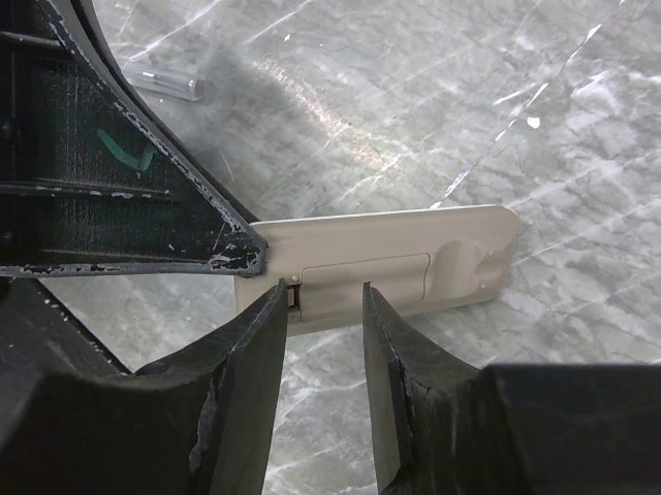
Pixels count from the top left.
Operator: For this image, is the spot at 413,291 less than 0.27 m away from the camera? Yes or no?
Robot: yes
Operator: For this image, is the spot at 255,338 less than 0.2 m away from the camera? Yes or no?
Robot: yes
Operator: For this image, is the spot at 320,473 less than 0.1 m away from the camera? Yes or no?
Robot: no
Operator: For this image, is the spot at 471,221 less than 0.4 m away from the camera? Yes or no?
Robot: yes
